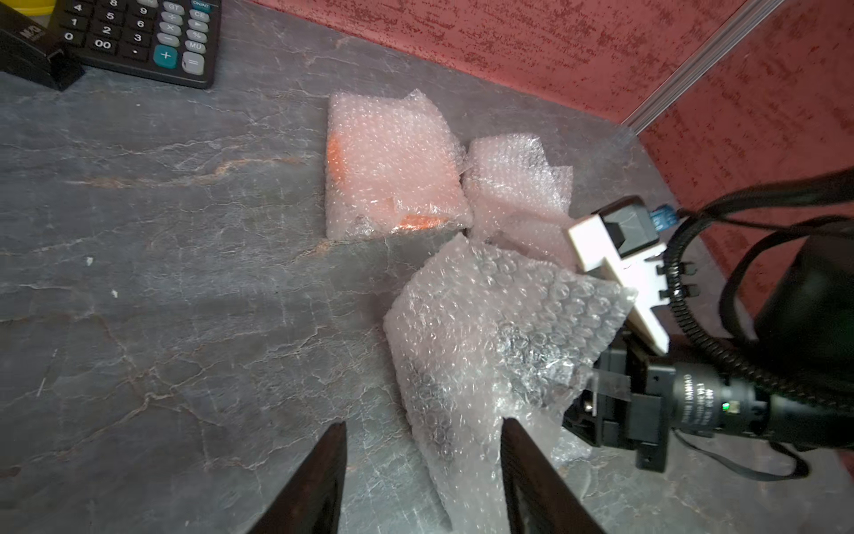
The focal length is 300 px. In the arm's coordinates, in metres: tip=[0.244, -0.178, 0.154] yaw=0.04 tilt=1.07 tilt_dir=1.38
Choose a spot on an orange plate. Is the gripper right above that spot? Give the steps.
Orange plate: pixel (422, 221)
Spot straight below the gripper: (344, 449)
Gap right in the image ≈ 0.047 m
Gap up in the image ≈ 0.184 m
Image right, in the arm's axes = (cos(yaw), sin(yaw)) = (cos(0.04), sin(0.04)) = (0.999, 0.040)
Image up, in the arm's axes = (-sin(yaw), cos(yaw)) = (-0.040, 0.999)
Move = gap right · image right + gap up · image up = 0.047 · (0.999, 0.040) + 0.184 · (-0.040, 0.999) = (0.040, 0.186) m
Target = tip + move = (0.244, -0.178) + (0.040, 0.186) = (0.284, 0.008) m
Distance to move = √(0.040² + 0.186²) = 0.190 m
Lined up (within 0.02 m)? 0.190 ≥ 0.02, so no
